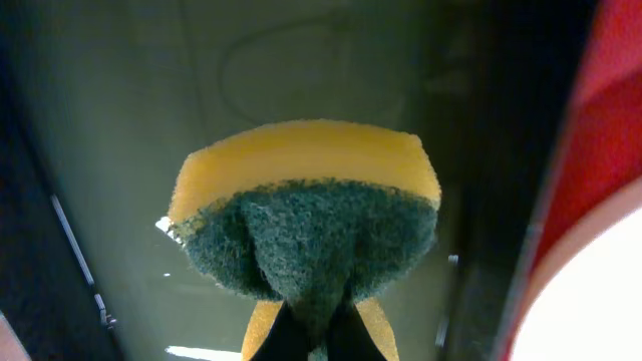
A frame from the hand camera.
What's the depth to point (620,213)? Give it in cm.
Answer:
Looks like 11 cm.
What's the depth to point (575,220)? Give it in cm.
Answer:
Looks like 11 cm.
What's the depth to point (487,62)? Give it in cm.
Answer:
Looks like 10 cm.
What's the depth to point (538,70)? Give it in cm.
Answer:
Looks like 9 cm.
